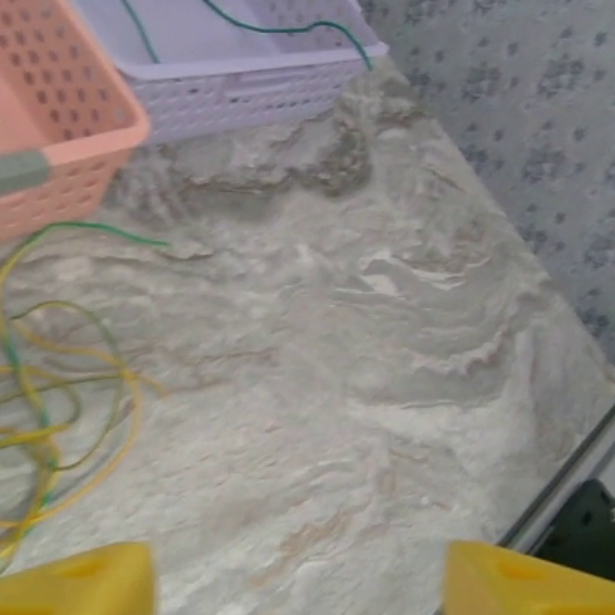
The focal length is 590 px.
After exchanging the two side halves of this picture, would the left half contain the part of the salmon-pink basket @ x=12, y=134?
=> no
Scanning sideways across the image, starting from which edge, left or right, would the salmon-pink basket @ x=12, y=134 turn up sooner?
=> left
